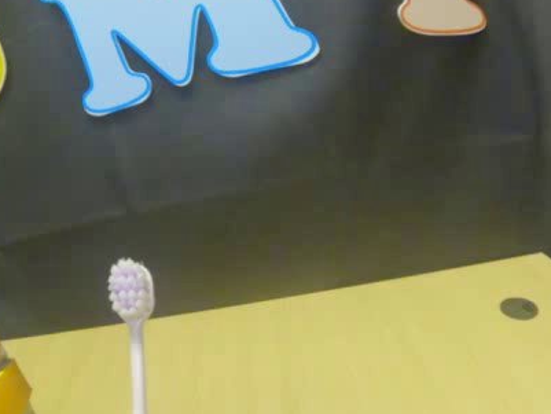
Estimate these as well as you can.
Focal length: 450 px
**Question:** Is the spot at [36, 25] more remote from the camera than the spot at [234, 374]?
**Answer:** Yes

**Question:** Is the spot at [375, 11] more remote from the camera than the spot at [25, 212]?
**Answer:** No

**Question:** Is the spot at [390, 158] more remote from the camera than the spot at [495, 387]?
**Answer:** Yes

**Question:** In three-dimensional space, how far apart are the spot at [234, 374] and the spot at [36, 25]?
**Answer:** About 68.2 cm

